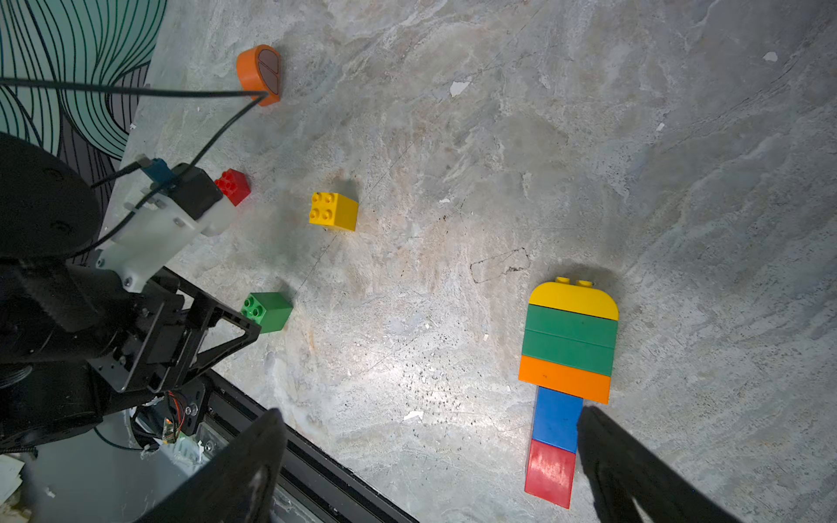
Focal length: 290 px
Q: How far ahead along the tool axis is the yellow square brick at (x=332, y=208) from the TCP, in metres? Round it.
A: ~0.24 m
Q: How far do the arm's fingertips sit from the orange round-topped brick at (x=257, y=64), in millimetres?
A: ~440 mm
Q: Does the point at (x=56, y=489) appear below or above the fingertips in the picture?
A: below
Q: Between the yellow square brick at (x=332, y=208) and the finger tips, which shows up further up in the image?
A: the yellow square brick at (x=332, y=208)
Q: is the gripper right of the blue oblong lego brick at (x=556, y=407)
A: no
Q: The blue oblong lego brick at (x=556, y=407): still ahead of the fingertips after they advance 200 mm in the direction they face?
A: no
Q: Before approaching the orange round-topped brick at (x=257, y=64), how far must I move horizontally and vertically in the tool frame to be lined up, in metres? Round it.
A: left by 0.21 m, up by 0.13 m
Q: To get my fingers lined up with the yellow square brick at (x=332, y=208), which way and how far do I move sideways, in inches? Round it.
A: left by 4 in
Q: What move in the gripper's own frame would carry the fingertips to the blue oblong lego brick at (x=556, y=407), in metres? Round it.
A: right by 0.10 m, down by 0.11 m, forward by 0.09 m
